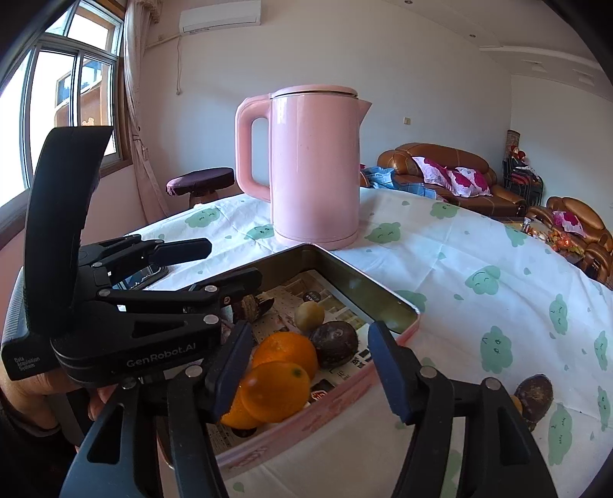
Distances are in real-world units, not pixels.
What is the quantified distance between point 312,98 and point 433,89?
3.125 metres

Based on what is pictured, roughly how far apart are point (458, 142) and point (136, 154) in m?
3.805

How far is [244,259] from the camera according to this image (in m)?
0.313

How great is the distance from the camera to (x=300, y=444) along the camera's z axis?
0.122m

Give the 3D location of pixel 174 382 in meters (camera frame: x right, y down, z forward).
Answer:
(-0.046, 0.041, 0.063)

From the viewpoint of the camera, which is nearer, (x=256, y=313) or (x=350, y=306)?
(x=256, y=313)

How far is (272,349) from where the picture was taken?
0.147 m

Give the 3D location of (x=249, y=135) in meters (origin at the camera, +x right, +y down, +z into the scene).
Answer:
(-0.089, -0.191, 0.304)

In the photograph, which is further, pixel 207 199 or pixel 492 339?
pixel 207 199

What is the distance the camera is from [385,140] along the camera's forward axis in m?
2.332

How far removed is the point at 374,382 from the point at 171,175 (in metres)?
2.502

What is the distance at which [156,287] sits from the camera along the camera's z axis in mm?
255

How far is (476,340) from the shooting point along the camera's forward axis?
18.3 centimetres

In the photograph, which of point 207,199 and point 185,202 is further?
point 185,202

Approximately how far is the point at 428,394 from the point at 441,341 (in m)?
0.153

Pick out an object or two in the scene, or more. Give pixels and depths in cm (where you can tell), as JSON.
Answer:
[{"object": "stray passion fruit", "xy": [534, 394]}, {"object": "tin", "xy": [398, 306], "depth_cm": 18.1}]

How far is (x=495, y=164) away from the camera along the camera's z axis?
2764 mm

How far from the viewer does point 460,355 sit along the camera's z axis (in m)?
0.172
